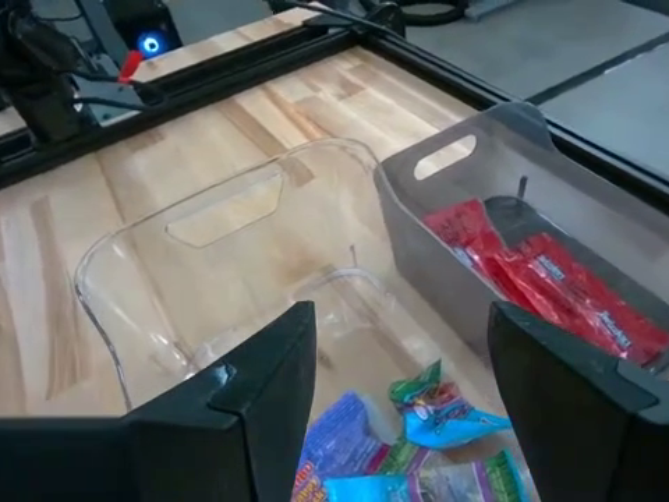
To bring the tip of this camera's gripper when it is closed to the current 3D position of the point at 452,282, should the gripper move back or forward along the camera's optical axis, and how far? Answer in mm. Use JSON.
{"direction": "forward", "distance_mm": 142}

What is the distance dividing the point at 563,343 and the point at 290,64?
55.5 centimetres

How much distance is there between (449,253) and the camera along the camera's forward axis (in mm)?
233

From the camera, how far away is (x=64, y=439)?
0.035 m

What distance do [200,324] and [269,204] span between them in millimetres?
120

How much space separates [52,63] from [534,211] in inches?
17.67

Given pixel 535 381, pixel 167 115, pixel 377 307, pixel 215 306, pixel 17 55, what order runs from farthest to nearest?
1. pixel 167 115
2. pixel 17 55
3. pixel 215 306
4. pixel 377 307
5. pixel 535 381

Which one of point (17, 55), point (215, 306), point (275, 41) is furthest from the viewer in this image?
point (275, 41)

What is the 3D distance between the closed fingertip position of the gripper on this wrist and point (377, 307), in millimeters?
209

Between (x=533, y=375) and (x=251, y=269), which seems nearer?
(x=533, y=375)

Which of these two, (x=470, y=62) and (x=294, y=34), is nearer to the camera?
(x=294, y=34)

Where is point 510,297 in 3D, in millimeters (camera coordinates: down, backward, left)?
(31, -291, -117)

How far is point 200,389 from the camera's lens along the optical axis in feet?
0.215

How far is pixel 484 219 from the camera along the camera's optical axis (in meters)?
0.334

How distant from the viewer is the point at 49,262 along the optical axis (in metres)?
0.398

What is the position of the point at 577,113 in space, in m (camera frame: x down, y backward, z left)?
(-0.569, -1.791, -1.006)

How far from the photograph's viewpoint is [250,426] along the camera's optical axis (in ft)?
0.197

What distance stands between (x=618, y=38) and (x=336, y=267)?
253.0cm

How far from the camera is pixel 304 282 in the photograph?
1.119ft

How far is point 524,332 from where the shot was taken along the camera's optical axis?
85mm

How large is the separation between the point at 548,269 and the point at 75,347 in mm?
334

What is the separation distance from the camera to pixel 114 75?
0.513 meters

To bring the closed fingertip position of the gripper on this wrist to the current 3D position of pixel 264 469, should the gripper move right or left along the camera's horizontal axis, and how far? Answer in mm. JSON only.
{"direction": "left", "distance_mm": 30}

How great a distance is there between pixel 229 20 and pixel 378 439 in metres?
3.075

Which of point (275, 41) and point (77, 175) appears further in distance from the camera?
point (275, 41)

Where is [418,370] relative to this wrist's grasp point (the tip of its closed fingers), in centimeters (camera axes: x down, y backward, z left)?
(5.6, -17.2, -3.3)

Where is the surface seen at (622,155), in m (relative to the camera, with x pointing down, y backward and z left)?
(-0.080, -0.358, -0.240)
